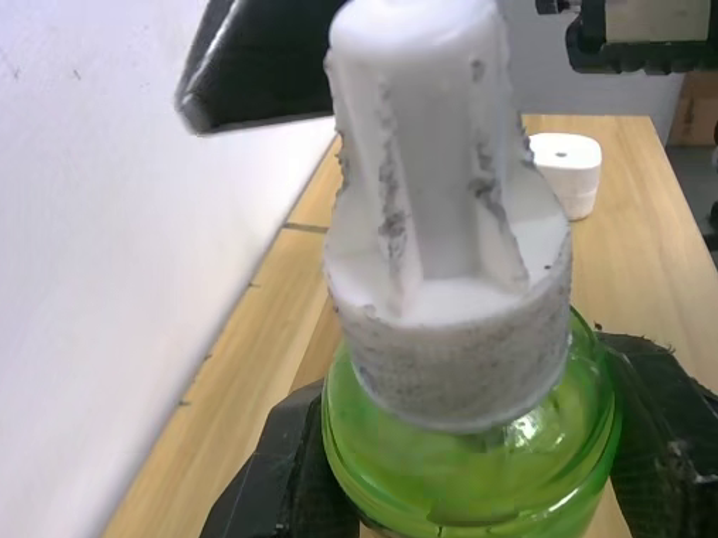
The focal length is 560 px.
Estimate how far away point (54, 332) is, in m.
0.268
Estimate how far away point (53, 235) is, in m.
0.259
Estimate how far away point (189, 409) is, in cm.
29.7
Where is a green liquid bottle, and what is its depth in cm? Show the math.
Position in the image: (468, 476)
Endpoints: (335, 478), (620, 436)
Size in pixels = sqrt((620 - 335)^2 + (478 - 436)^2) = 288 px
True size ≈ 3.7 cm
Depth = focal length * true size / size in pixels = 560 * 3.7 / 288 = 7.2 cm
